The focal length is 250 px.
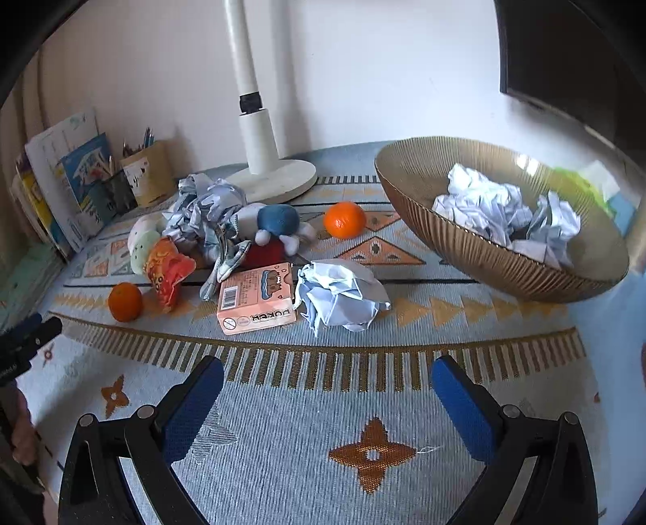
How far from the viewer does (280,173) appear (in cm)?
33.8

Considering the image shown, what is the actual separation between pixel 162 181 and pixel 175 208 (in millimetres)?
213

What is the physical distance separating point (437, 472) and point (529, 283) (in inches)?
4.57

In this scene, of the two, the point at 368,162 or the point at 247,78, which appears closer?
the point at 247,78

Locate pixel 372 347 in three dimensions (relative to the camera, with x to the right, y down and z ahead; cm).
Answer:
(3.0, 4.1, 15.3)

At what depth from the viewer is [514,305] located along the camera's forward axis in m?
0.159

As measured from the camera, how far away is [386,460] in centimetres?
10.4

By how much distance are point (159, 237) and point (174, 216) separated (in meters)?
0.030

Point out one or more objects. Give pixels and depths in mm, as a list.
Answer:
- orange snack bag (167, 268): 185 mm
- pink card box (256, 297): 166 mm
- gold bowl (476, 250): 119 mm
- blue plush toy (278, 224): 210 mm
- white lamp stand (262, 161): 338 mm

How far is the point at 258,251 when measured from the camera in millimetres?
207

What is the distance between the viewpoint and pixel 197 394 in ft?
0.254

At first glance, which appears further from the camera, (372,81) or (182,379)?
(372,81)

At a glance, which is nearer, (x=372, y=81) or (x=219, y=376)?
(x=219, y=376)

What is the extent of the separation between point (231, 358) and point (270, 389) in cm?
3.8

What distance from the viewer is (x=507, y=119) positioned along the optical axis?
0.924 ft

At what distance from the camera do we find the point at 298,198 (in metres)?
0.308

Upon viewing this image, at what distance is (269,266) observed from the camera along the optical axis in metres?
0.189

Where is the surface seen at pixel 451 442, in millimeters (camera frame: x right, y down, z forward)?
(70, 87, 104)
